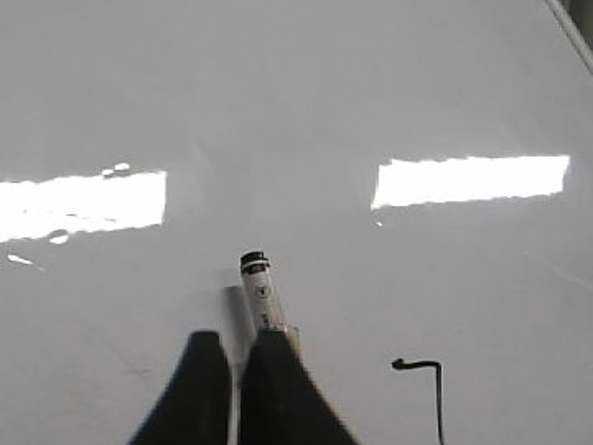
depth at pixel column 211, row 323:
39.0 cm
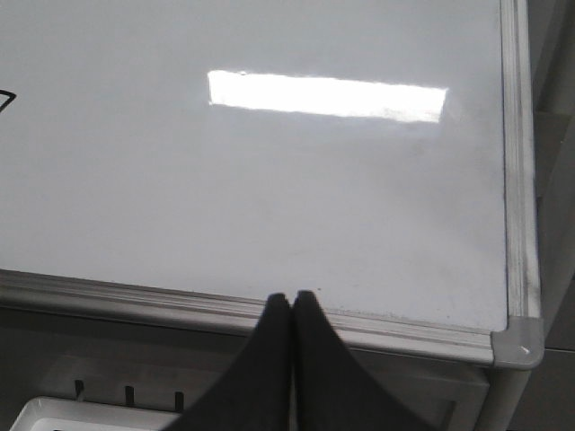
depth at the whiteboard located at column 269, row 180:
28.6 cm
